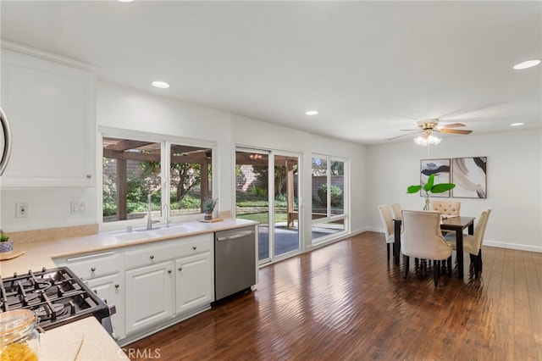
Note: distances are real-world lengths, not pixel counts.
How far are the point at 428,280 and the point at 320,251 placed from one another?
2.09 m

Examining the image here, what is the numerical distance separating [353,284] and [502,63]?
292 centimetres

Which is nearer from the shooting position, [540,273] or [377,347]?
[377,347]

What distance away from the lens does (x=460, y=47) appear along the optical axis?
2.10m

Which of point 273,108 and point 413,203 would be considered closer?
point 273,108

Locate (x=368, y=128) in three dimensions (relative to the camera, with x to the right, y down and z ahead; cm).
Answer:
(184, -98, 522)

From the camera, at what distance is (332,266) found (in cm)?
458

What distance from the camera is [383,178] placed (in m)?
7.43

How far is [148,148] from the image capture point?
3.28 m

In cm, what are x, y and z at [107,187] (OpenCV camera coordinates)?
(-172, 8, 292)

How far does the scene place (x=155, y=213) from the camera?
3312 millimetres

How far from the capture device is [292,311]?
9.82 feet

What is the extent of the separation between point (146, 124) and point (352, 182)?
533 cm

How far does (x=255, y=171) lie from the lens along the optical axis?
4.61 metres

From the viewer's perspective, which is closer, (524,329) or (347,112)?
(524,329)

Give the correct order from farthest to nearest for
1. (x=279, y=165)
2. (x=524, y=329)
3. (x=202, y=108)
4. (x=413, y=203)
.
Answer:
(x=413, y=203)
(x=279, y=165)
(x=202, y=108)
(x=524, y=329)

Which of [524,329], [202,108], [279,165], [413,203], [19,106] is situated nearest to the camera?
[19,106]

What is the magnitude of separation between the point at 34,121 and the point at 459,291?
477 cm

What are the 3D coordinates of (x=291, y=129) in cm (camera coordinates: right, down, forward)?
(39, -96, 518)

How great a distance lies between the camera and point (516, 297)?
3.31 metres

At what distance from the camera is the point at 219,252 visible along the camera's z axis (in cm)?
309

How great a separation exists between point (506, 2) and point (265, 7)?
1377 millimetres

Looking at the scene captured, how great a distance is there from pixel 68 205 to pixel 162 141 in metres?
1.22
